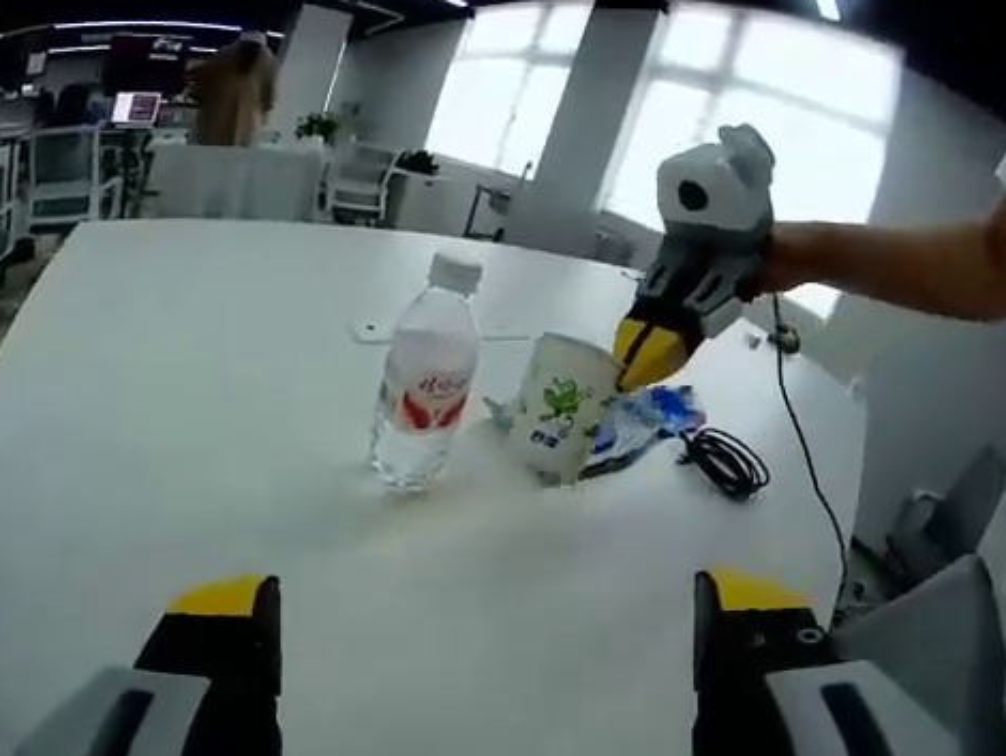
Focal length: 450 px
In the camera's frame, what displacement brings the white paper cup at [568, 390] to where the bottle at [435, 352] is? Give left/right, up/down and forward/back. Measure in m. 0.082 m left, 0.024 m up, 0.002 m forward
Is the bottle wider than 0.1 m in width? no
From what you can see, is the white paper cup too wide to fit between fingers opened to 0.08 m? no
